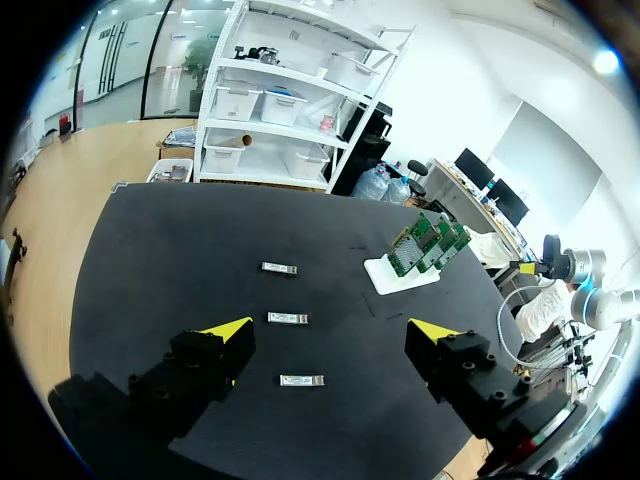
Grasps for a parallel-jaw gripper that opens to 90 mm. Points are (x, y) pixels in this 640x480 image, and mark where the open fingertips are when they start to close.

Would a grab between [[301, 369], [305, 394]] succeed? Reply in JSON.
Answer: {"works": true}

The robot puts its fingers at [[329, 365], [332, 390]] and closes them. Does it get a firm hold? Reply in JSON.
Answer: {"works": false, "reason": "misses"}

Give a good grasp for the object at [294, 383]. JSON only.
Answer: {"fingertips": [[301, 368], [303, 394]]}

